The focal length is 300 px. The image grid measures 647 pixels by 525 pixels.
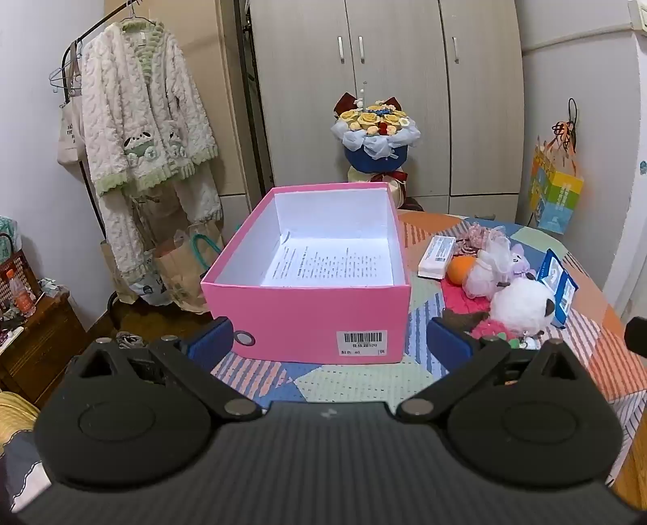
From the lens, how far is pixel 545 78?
755 millimetres

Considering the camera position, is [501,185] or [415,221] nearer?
[415,221]

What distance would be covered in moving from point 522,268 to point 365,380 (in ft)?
0.907

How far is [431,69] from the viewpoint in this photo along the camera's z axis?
912 mm

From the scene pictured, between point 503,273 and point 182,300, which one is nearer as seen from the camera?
point 503,273

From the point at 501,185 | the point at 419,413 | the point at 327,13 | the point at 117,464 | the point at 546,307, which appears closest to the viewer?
the point at 117,464

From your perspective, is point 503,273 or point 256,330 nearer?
point 256,330

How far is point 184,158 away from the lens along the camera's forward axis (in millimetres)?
1053

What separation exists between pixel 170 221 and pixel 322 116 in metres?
0.906

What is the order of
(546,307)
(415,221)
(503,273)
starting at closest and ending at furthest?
(546,307)
(503,273)
(415,221)

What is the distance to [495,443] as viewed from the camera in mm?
43

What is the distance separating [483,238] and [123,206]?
102.7cm

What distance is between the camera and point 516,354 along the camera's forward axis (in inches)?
3.12

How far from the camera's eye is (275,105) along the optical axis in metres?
1.019

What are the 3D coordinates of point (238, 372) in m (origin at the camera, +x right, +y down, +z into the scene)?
(-0.099, 0.140, 0.312)

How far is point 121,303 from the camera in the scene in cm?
137.5

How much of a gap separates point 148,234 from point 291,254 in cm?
124.4

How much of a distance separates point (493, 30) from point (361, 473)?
4.326 ft

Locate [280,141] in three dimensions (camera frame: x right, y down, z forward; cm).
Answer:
(-17.2, -40.6, 108.6)

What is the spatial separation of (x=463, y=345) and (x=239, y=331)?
25.9cm

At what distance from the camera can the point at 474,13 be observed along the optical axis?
76.9cm

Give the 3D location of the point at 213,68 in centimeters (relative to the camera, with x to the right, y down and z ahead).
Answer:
(-47.1, -75.2, 103.2)

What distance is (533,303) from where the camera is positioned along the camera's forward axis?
0.271m
